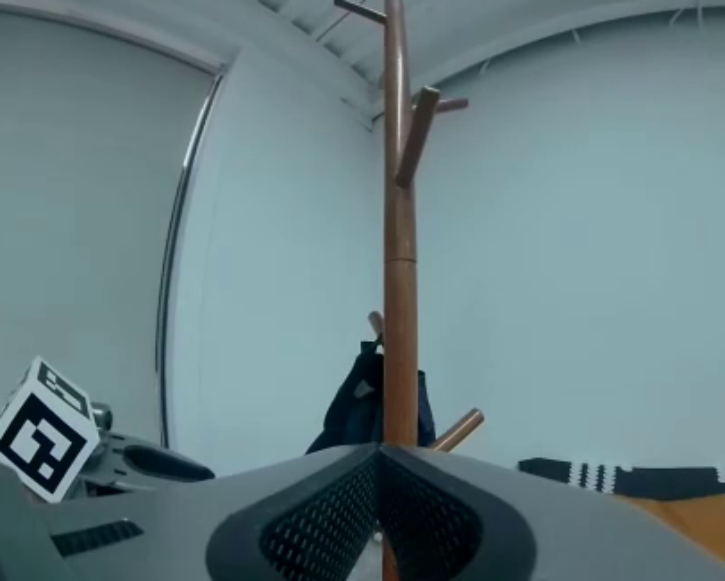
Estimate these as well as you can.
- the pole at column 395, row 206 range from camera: 25 cm
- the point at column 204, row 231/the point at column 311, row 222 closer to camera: The point at column 204, row 231
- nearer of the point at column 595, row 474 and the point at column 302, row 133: The point at column 595, row 474
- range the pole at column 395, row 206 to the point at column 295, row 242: 89 cm
